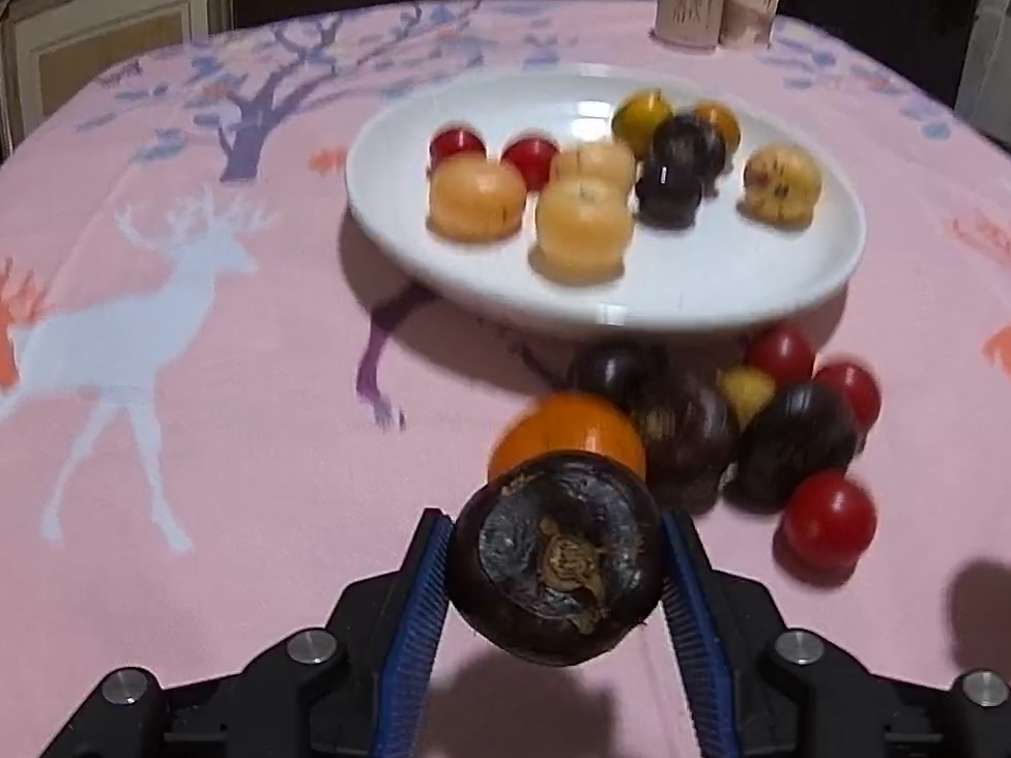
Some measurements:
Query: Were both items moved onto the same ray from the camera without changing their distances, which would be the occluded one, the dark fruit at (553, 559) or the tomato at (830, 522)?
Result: the tomato
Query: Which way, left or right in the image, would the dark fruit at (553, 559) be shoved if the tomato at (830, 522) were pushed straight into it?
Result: left
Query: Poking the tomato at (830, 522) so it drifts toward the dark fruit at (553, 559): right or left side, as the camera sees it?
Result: right
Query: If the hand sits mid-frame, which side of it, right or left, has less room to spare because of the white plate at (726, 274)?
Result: right
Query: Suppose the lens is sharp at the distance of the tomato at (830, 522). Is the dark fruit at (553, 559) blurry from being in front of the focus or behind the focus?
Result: in front of the focus
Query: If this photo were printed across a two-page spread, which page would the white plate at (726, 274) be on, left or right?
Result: right
